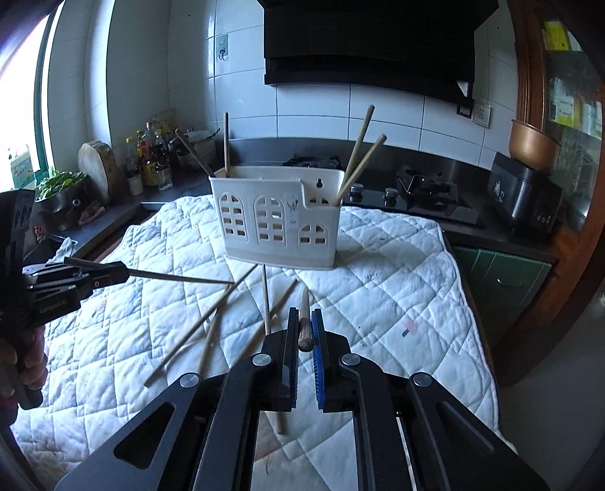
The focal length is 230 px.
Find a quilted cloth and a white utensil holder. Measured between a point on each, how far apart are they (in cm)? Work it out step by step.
Quilted cloth: at (393, 282), depth ≈ 33.8 cm
White utensil holder: at (276, 213), depth ≈ 31.8 cm
Gap in the image plane ≈ 20.3 cm
Depth gap = 33.8 − 31.8 = 2.0 cm
Distance = √(gap in the image plane² + depth gap²) = √(20.3² + 2.0²) = 20.4 cm
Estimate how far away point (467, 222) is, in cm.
56.6
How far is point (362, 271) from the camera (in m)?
0.357
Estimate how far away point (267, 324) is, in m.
0.271
